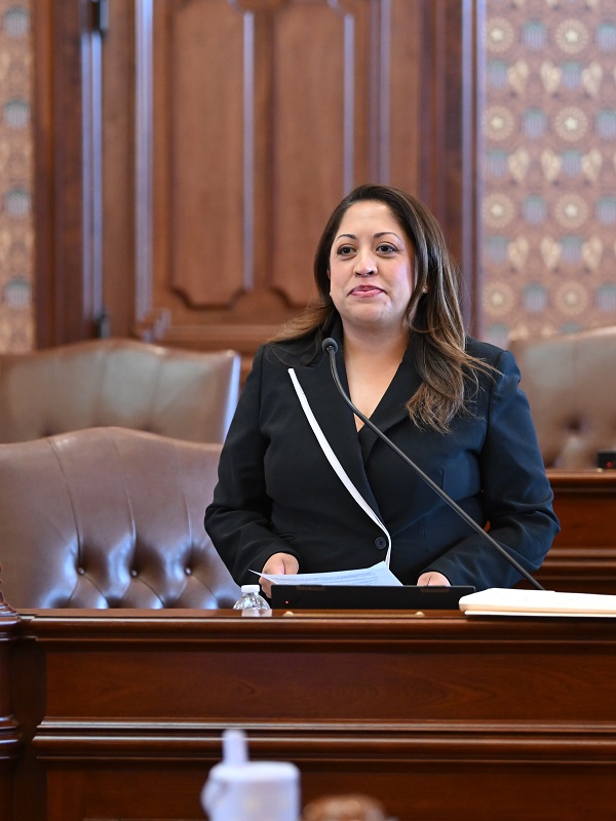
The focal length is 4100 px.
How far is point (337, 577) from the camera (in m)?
6.627
